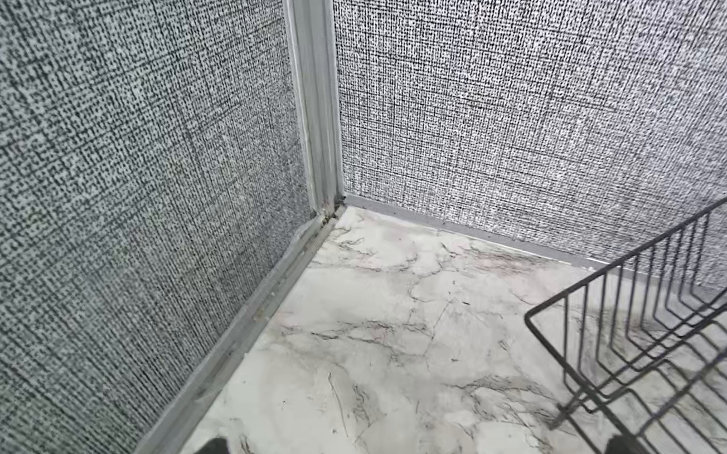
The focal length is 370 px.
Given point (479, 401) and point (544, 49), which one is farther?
point (544, 49)

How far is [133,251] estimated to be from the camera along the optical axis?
0.340m

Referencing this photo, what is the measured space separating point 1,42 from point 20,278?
0.130m

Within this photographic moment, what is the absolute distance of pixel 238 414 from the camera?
34.7cm

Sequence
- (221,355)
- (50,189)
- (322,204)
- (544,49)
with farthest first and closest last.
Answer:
1. (322,204)
2. (221,355)
3. (544,49)
4. (50,189)

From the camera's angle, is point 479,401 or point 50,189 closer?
point 50,189

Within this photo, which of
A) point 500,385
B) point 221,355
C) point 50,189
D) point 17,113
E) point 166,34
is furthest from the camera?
point 221,355

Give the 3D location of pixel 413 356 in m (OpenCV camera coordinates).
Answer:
(0.055, 0.127, 0.381)

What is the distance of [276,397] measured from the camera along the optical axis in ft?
1.170

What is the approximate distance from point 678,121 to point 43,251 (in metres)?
0.583

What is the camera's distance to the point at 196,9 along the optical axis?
1.142 feet

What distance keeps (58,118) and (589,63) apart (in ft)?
1.532

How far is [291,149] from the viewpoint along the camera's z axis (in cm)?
53.1

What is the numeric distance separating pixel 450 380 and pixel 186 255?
0.287 meters

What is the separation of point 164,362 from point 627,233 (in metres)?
0.571

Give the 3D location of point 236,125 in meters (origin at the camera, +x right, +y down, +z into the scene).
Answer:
(-0.130, -0.099, 0.421)

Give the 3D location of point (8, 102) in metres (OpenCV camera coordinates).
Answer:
(-0.200, -0.066, 0.248)

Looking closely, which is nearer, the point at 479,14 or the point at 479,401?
the point at 479,401

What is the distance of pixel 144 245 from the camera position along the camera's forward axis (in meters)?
0.349

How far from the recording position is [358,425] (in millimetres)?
334

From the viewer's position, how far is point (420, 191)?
1.858 feet

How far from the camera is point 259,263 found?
0.517m

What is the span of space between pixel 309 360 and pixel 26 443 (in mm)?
205
